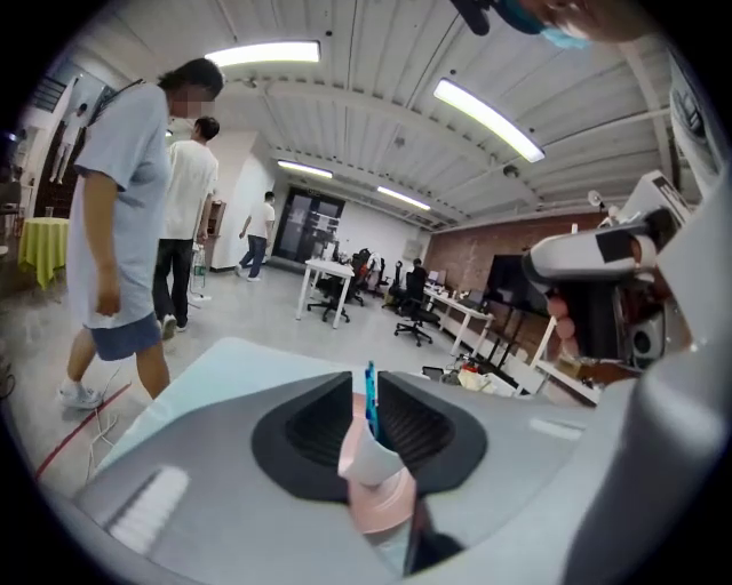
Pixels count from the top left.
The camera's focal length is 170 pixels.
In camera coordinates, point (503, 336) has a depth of 1882 mm.
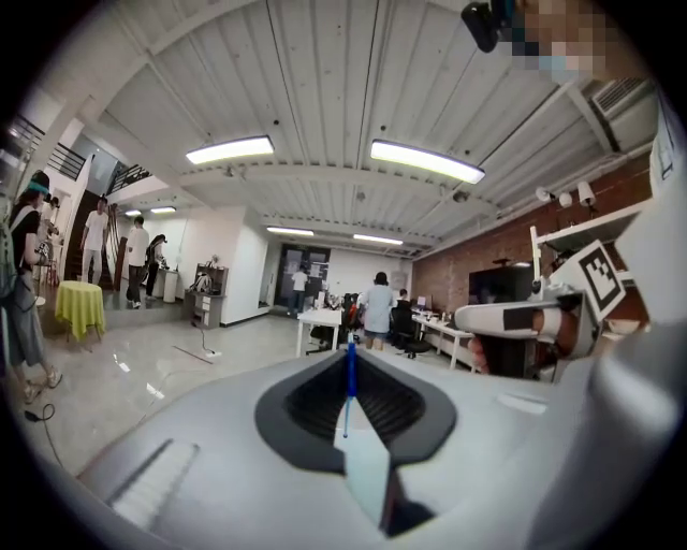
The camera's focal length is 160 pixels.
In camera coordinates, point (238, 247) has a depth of 3229 mm.
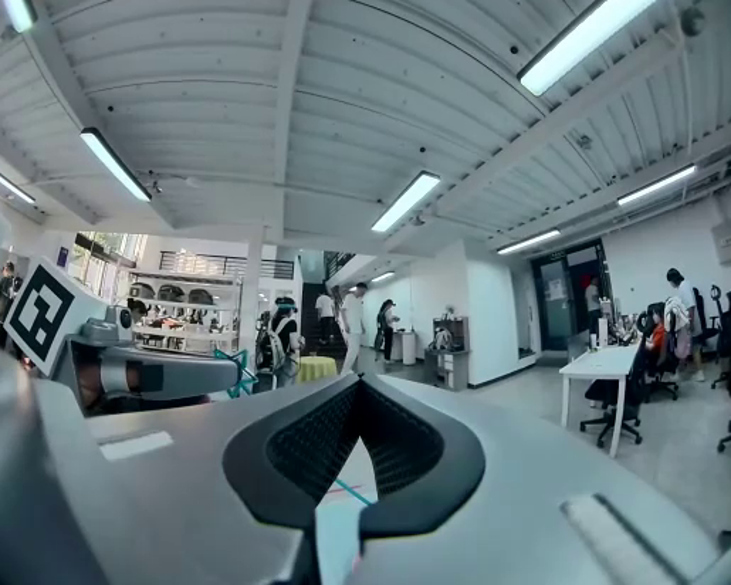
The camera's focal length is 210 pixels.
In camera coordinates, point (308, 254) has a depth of 4794 mm.
